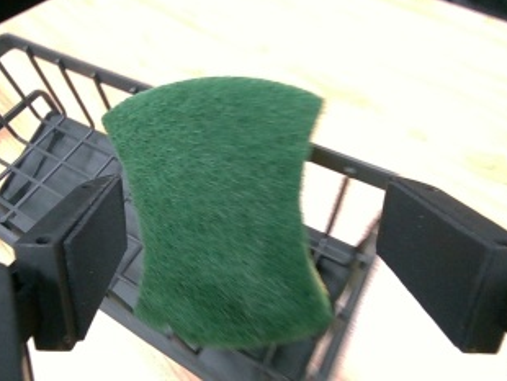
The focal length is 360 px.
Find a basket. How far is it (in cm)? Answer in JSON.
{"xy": [8, 146], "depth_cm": 30.1}
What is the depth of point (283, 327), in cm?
12.7
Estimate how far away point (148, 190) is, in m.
0.126
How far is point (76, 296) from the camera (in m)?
0.069
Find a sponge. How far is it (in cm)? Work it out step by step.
Position in the image: (210, 133)
Edges: (210, 77), (223, 347)
Size in the image = √((223 - 210)² + (347 - 77)²) = 270 px
Actual size ≈ 9.7 cm
Depth = focal length · actual size / size in the image = 360 · 9.7 / 270 = 12.9 cm
